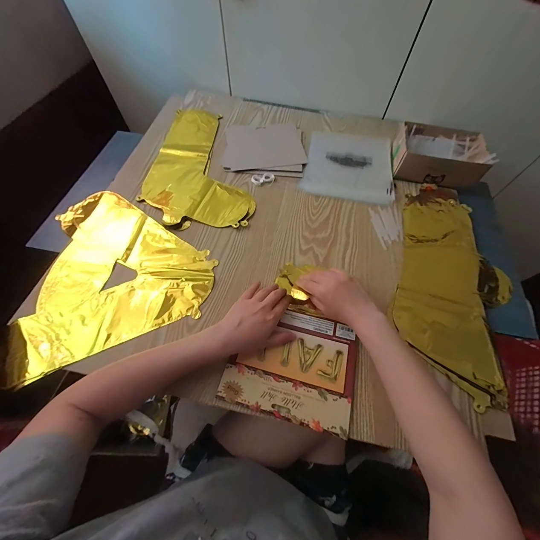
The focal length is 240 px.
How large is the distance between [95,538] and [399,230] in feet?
1.986

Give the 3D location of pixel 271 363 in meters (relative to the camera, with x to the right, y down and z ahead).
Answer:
(0.002, 0.147, 0.383)

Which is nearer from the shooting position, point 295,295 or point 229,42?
point 295,295

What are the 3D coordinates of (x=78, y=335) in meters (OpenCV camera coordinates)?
(-0.317, 0.108, 0.405)

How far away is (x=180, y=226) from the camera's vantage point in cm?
51.1

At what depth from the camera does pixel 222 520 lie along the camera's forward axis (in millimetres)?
258

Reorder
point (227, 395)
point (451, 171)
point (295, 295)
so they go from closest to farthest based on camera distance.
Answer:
point (227, 395) → point (295, 295) → point (451, 171)

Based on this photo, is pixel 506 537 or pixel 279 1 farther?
pixel 279 1

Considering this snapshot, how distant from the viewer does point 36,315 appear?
1.352ft

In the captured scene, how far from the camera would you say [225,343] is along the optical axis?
0.347m

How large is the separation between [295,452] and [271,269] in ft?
1.053

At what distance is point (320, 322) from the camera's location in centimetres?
42.0

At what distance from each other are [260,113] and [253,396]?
731 millimetres

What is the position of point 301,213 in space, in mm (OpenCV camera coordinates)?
(70, -125, 538)

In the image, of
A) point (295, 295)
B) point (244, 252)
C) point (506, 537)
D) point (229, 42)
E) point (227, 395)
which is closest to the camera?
point (506, 537)

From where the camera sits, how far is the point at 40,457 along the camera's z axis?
0.226m

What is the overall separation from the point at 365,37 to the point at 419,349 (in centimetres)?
73.9

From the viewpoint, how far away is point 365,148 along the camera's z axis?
639 mm

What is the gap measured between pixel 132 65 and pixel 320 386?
122.0cm

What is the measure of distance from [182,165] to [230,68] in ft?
1.134

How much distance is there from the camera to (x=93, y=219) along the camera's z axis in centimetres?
52.2

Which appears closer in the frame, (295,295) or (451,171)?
(295,295)

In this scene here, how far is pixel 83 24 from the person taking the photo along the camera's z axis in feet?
2.449
